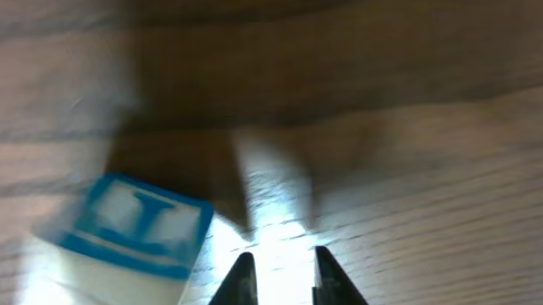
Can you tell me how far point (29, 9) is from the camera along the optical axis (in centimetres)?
7.7

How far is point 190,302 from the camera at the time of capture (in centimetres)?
11.3

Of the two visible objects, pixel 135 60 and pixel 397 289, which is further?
pixel 397 289

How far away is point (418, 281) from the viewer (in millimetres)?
117

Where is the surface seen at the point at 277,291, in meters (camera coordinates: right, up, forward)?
(0.002, -0.044, 0.114)

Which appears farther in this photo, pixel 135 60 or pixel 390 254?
pixel 390 254

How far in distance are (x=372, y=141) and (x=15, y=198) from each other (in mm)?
95

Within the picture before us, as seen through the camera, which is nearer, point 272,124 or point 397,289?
point 272,124

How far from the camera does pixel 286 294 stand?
0.115 metres

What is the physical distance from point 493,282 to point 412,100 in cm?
7.4

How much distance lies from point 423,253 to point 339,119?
0.054m

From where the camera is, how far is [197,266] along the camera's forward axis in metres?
0.108

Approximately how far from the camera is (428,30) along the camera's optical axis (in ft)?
0.278

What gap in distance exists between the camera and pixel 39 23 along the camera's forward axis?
7.8 cm

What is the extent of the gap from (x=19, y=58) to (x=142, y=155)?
3.4 cm

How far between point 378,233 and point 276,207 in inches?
1.28

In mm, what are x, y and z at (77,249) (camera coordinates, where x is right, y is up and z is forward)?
(-50, -25, 92)

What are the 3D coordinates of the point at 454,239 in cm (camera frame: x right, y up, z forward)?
(5.7, -2.7, 11.1)

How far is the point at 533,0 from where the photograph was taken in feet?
0.274

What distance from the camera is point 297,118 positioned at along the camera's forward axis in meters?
0.091

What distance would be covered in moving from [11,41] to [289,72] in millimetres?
62
